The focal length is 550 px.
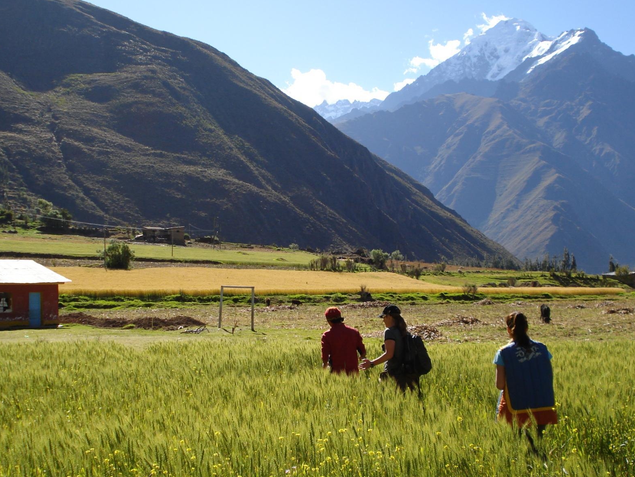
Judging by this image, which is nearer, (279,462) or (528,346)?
(279,462)

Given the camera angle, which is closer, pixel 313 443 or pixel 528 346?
pixel 313 443

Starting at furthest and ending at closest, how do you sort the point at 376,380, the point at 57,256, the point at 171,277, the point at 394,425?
1. the point at 57,256
2. the point at 171,277
3. the point at 376,380
4. the point at 394,425

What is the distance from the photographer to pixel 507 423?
535cm

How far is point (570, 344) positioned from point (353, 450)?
14045 mm

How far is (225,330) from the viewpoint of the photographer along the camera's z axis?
25000 millimetres

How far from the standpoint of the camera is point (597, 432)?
5549 millimetres

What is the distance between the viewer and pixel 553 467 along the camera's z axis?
4100 millimetres

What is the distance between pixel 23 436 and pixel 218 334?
17.1 meters

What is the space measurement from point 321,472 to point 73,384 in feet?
21.2

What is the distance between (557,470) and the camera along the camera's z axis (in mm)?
4034

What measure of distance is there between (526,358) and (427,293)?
4832 centimetres

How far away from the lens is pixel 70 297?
39.5 m

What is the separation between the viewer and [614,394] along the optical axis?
7.38 meters

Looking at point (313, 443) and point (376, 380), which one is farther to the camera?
point (376, 380)

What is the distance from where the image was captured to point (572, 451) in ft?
14.2

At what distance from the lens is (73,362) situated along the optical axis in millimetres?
11522

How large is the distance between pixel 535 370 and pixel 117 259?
61241 mm

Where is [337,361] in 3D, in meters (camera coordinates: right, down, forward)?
(0.31, 1.94, 8.64)

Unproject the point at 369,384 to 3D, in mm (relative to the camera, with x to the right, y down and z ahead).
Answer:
(689, 1957, 7347)

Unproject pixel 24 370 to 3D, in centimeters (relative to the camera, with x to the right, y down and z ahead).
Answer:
(-571, 256, 1043)

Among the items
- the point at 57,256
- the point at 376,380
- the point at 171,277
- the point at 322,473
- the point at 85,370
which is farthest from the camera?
the point at 57,256

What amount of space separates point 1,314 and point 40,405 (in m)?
24.1
